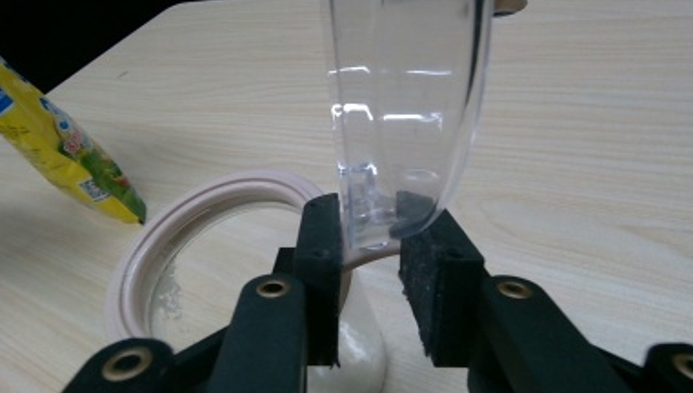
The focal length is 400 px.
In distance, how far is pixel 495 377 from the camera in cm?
7.2

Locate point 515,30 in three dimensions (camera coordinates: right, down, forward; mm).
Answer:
(150, -148, 355)

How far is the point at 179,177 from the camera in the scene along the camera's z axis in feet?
1.05

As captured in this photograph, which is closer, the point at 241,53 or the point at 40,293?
the point at 40,293

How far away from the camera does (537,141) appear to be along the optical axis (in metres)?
0.26

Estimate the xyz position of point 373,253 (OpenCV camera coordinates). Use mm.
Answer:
(6, 14, 94)

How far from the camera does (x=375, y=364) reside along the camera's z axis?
0.18 metres

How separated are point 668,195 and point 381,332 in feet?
0.54

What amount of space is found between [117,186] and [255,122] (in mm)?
124

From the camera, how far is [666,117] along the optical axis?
24.6 centimetres

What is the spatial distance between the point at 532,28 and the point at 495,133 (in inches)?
5.78

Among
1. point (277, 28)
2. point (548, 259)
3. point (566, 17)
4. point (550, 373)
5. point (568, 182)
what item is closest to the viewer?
point (550, 373)

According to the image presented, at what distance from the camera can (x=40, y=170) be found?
0.851 feet

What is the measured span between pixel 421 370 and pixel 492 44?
0.28 m

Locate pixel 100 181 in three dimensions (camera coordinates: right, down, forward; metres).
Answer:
(-0.170, -0.011, 0.268)

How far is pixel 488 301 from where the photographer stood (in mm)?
71

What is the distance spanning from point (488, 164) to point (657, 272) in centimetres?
10.3

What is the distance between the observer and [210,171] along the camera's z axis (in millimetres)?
316

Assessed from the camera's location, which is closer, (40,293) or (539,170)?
(539,170)

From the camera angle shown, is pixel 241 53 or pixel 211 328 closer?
pixel 211 328

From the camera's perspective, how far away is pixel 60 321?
244 mm

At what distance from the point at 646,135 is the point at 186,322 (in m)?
0.29

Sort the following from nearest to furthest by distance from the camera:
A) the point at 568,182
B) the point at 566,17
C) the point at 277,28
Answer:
the point at 568,182 < the point at 566,17 < the point at 277,28
